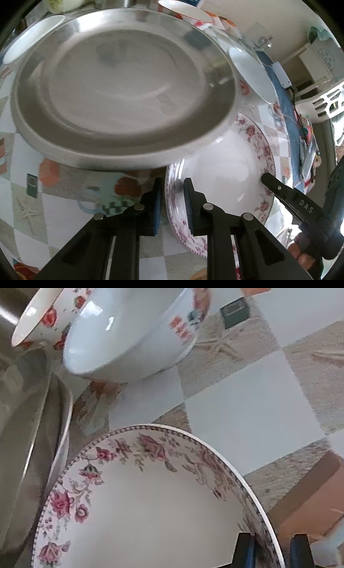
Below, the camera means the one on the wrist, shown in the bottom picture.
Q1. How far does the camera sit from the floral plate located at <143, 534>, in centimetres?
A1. about 16.5 centimetres

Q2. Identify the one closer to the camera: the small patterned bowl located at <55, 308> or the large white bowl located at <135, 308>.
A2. the large white bowl

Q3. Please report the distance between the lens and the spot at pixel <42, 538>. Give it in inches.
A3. about 7.6 inches

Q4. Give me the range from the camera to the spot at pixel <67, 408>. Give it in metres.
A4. about 0.220 metres

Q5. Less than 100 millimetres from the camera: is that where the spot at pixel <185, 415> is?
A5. no

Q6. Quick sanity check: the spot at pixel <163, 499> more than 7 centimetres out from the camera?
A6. yes

